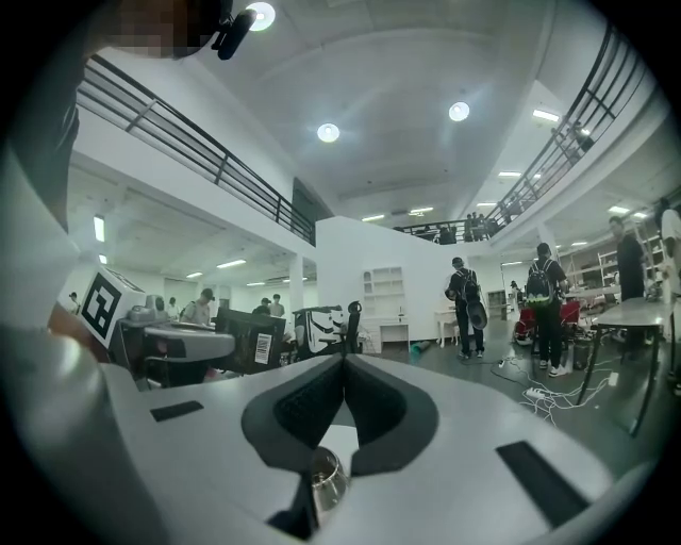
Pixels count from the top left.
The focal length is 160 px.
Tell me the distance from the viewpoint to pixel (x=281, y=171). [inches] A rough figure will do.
About 187 in from the camera.
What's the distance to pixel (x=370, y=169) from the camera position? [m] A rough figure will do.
I'd say 6.43 m.
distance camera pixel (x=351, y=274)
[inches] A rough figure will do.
Roughly 198 in from the viewpoint.
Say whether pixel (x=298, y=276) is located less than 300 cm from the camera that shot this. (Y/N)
N
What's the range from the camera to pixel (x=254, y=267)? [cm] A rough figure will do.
625 cm.
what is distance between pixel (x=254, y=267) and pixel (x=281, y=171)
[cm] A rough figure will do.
It's about 389 cm.
